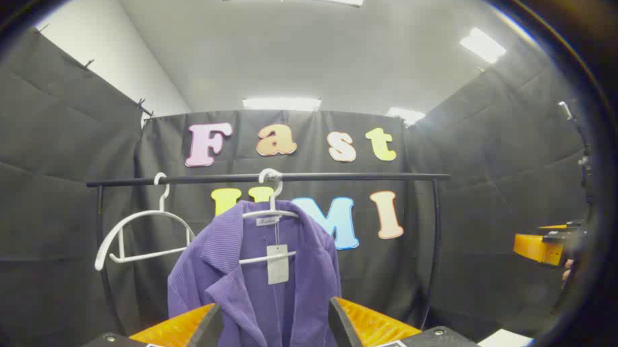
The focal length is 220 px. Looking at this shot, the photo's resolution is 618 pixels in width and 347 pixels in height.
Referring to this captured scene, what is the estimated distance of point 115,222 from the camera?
70.2 cm

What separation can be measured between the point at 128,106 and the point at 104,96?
25.1 cm

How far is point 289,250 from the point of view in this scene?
0.446 m

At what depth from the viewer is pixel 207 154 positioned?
3.783 feet

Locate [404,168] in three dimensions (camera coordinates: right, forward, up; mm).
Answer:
(554, 1163, 43)

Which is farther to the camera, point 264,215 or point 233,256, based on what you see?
point 264,215

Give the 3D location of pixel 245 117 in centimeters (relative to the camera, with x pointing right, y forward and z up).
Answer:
(-39.6, 133.0, 42.6)

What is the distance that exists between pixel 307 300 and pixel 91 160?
1142mm

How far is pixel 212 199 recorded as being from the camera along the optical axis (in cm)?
104.8

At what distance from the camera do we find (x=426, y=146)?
113.8 cm

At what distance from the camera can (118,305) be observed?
506 mm

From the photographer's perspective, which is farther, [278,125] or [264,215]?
[278,125]

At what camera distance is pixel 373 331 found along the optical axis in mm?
82

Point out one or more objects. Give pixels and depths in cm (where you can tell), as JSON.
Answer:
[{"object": "pale tag", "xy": [277, 263], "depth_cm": 41.5}, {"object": "empty white hanger", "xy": [141, 238]}, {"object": "purple jacket", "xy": [256, 300]}, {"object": "black rail", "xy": [269, 178], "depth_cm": 45.0}]

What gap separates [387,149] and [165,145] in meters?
1.339

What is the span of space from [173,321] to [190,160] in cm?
120.9

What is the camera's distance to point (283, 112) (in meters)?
1.400

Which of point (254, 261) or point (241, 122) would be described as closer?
point (254, 261)
